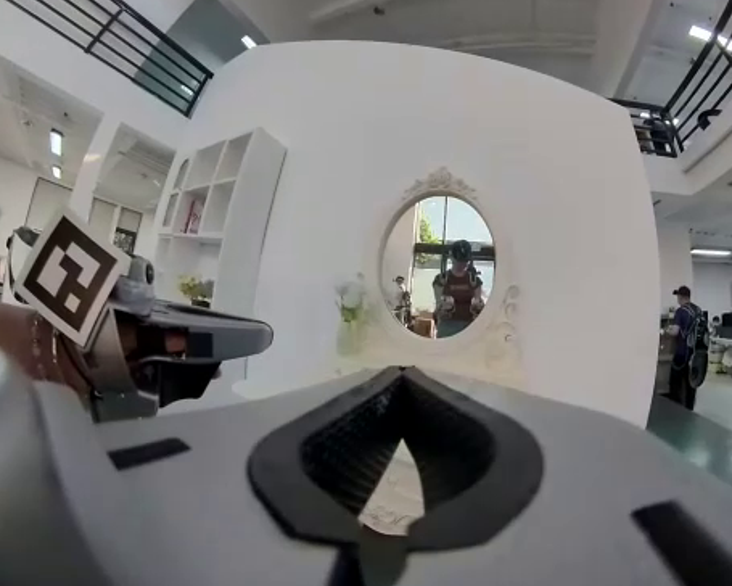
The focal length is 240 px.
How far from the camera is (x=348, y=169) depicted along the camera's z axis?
3.576ft

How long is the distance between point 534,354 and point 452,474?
877mm

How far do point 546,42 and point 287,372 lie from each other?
230.30 inches

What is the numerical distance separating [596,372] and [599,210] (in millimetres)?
614

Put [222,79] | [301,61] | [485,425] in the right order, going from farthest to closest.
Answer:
[222,79]
[301,61]
[485,425]

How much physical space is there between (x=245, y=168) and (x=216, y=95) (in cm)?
202.9

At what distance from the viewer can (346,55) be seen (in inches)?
47.56

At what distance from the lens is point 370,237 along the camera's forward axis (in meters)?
0.990

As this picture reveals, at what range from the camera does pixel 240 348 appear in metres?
0.185

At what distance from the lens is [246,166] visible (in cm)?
114.4

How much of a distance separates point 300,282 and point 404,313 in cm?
53.3

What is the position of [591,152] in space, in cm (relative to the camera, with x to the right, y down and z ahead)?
(91.7, -54.9, 62.5)

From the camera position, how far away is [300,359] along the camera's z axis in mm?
1140

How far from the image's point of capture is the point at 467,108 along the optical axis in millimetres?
848

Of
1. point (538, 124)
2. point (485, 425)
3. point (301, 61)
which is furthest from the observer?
point (301, 61)

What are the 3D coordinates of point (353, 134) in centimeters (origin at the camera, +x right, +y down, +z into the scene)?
(-8.9, -81.6, 109.9)

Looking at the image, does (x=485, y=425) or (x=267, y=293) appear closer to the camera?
(x=485, y=425)

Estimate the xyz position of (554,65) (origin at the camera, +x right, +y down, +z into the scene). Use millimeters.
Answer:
(3032, -3686, 2149)

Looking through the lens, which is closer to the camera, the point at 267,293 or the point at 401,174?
the point at 401,174

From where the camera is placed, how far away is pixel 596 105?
0.590 meters

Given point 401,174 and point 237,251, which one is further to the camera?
point 237,251

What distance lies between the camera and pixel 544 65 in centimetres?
223.1

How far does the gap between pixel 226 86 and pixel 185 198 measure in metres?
1.692
